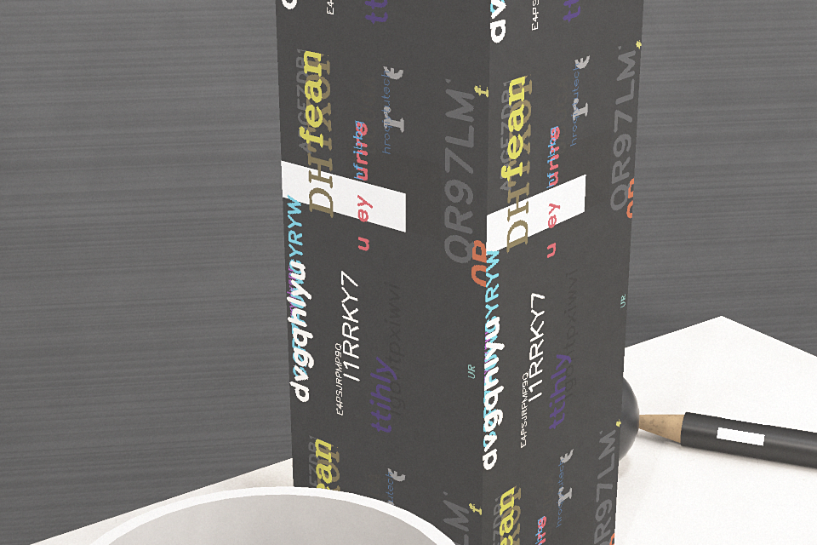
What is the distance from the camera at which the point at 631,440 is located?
0.500 metres

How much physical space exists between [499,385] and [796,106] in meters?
0.462

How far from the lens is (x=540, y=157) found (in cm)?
37.2

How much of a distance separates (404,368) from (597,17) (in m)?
0.104

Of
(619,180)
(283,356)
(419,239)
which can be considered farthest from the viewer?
(283,356)

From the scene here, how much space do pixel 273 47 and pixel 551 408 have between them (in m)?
0.385

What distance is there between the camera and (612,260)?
1.350 feet

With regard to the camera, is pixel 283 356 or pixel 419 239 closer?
pixel 419 239

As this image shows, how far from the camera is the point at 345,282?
1.312 ft

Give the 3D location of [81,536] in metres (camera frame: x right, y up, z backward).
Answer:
(-0.105, -0.084, -0.476)

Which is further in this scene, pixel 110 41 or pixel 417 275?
pixel 110 41

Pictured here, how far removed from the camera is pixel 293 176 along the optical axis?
40.2cm

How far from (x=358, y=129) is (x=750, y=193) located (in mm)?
469

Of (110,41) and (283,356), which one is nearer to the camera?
(110,41)

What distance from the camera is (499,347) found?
37.8cm

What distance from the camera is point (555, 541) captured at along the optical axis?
0.424 meters

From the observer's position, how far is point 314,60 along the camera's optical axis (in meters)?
0.384

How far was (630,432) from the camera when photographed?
496mm

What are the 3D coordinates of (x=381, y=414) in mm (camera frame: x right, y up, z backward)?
(-7, -39, -405)

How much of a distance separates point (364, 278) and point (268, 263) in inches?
15.55

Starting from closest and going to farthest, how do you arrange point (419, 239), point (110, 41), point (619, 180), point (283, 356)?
point (419, 239), point (619, 180), point (110, 41), point (283, 356)

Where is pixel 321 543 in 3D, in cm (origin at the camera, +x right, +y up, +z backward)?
(-1.7, -5.2, -28.7)

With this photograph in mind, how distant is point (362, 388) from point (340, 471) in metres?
0.030
